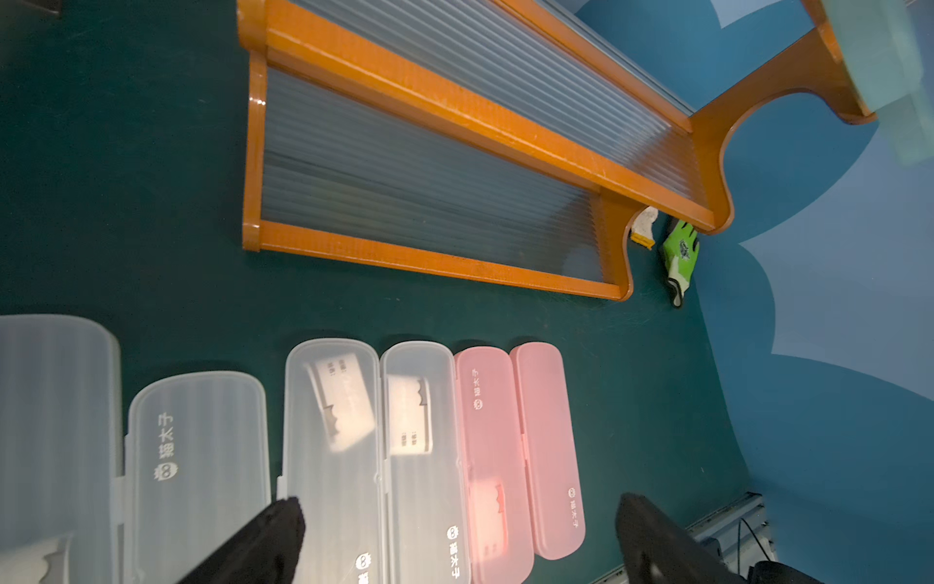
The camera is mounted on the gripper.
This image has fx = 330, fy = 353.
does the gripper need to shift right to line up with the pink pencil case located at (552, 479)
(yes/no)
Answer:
Yes
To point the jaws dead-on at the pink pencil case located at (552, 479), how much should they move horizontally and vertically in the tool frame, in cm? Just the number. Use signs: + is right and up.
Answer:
9.9, -23.1
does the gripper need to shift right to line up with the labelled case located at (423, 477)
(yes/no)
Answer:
No
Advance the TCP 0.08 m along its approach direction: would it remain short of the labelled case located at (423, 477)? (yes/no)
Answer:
Yes
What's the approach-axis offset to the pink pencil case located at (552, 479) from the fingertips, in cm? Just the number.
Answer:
17.9
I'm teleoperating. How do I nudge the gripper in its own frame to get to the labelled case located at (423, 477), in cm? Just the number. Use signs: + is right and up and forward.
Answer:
-3.4, -16.2, 12.9
